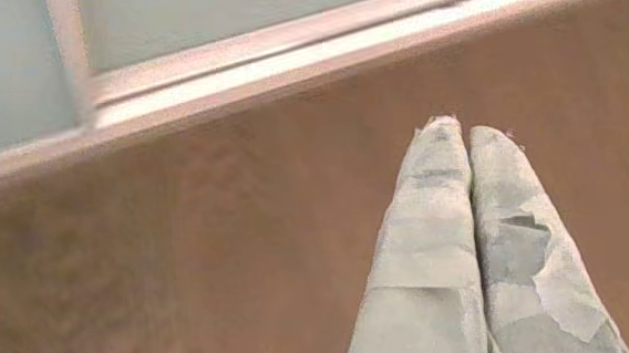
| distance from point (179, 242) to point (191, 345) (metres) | 0.106 |
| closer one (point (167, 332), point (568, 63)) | point (167, 332) |
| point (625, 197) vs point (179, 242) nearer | point (179, 242) |
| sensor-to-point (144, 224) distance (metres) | 0.741 |
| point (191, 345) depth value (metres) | 0.747 |
